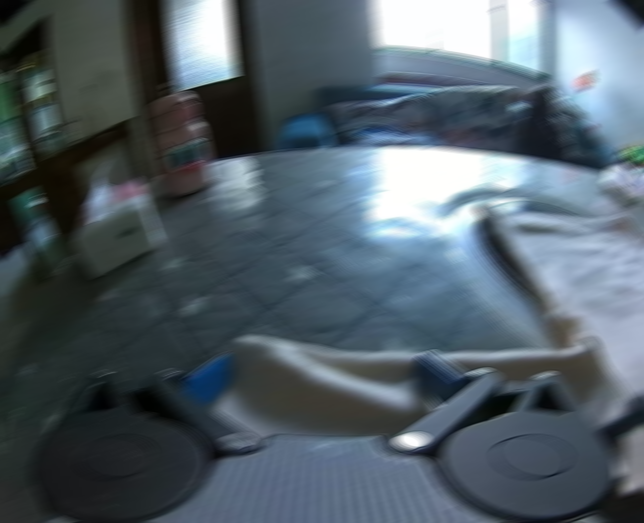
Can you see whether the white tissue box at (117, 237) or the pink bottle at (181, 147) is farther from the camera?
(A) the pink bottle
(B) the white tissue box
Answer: A
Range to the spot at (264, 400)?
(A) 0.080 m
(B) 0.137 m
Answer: B
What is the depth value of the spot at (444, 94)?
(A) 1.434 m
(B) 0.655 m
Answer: A
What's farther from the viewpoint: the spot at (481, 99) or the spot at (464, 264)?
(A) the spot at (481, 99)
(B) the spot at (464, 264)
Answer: A
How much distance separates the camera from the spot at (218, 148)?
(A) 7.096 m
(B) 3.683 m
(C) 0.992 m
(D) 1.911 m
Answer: D
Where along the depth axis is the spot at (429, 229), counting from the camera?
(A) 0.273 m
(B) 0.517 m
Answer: A
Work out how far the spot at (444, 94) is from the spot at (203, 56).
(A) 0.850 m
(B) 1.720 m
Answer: B
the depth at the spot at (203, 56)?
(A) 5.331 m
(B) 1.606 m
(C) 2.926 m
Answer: B
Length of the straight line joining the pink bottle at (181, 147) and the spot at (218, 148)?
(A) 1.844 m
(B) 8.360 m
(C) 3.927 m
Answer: A
